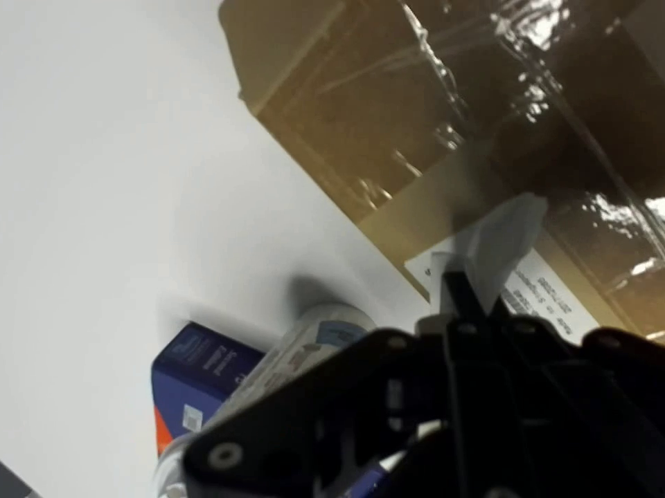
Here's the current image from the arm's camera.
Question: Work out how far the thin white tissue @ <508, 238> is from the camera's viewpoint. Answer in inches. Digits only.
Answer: 6.1

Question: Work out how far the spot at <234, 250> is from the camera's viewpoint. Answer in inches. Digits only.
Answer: 11.7

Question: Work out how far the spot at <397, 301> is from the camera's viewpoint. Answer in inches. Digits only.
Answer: 10.7

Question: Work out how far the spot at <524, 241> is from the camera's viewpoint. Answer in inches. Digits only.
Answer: 6.0

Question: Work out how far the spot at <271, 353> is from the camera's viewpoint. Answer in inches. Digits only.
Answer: 10.6

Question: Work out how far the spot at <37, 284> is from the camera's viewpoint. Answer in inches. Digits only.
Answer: 15.7

